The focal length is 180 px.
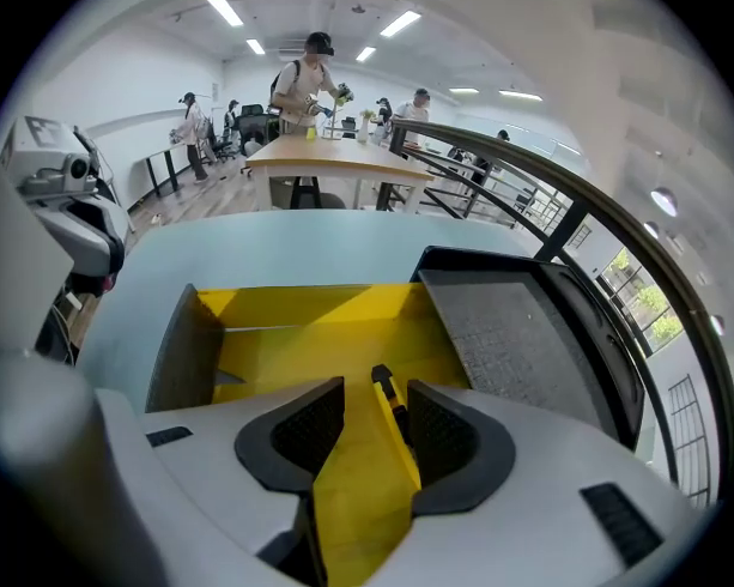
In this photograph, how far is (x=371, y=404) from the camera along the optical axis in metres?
0.109

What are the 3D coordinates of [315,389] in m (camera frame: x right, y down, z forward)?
(-0.027, 0.051, 0.088)

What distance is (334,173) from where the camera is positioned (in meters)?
0.627

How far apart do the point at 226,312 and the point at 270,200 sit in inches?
27.61

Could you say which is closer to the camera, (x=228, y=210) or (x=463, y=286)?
(x=463, y=286)

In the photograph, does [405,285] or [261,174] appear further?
[261,174]

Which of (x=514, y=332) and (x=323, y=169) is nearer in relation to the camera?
(x=514, y=332)

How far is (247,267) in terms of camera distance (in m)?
0.177

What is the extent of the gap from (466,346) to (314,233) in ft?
0.744

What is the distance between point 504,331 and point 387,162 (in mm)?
905

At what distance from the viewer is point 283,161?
0.527 metres

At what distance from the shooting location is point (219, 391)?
91mm

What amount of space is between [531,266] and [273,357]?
0.819 ft

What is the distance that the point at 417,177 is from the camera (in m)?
0.723

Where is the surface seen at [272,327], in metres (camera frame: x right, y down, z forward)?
(-0.071, 0.026, 0.127)

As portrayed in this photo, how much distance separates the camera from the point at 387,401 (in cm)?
10.3

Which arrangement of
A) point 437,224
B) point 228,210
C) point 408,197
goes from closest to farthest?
point 437,224
point 408,197
point 228,210

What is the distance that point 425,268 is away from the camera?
123 millimetres

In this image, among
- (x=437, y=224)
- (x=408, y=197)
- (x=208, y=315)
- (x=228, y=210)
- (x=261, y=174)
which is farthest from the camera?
(x=228, y=210)

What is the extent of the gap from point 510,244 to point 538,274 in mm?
297

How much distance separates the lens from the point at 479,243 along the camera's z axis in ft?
1.040

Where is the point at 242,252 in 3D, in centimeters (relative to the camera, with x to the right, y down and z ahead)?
(-15.1, -4.9, 19.2)

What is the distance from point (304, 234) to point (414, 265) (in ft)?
0.506
